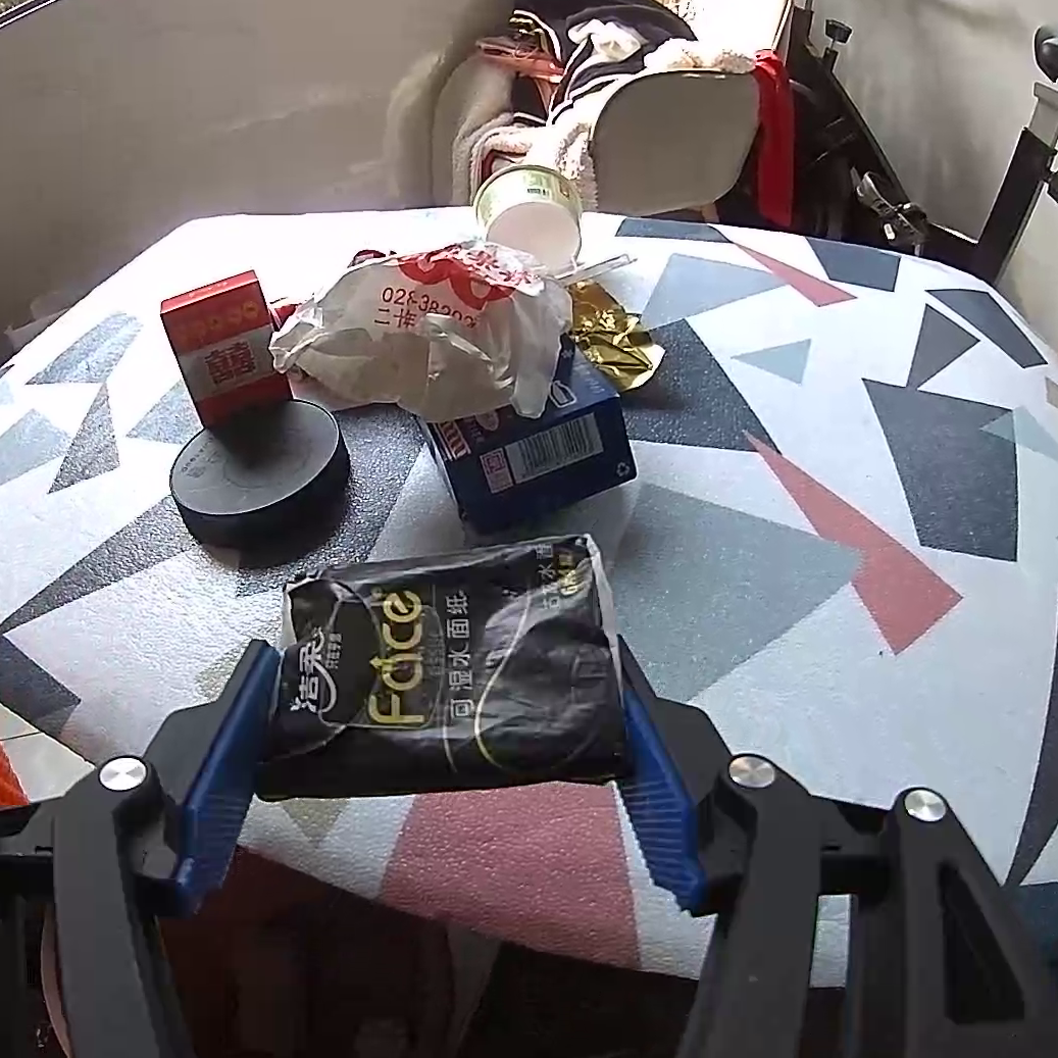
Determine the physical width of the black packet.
5.9 cm
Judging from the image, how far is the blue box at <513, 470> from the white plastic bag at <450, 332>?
6.2 cm
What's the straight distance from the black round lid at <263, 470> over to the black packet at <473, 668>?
21.6 cm
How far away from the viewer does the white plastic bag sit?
24.5 cm
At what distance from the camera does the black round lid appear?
29.5 cm
